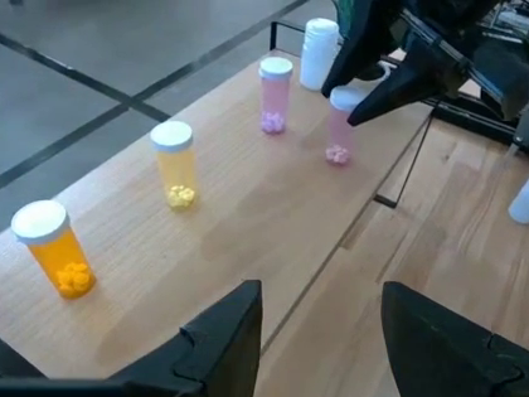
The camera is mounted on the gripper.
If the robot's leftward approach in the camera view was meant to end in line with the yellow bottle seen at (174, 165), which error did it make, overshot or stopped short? stopped short
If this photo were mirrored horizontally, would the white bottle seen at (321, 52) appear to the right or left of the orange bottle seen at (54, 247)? left
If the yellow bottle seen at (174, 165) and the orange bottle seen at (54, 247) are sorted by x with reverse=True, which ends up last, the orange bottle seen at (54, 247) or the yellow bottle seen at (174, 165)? the orange bottle
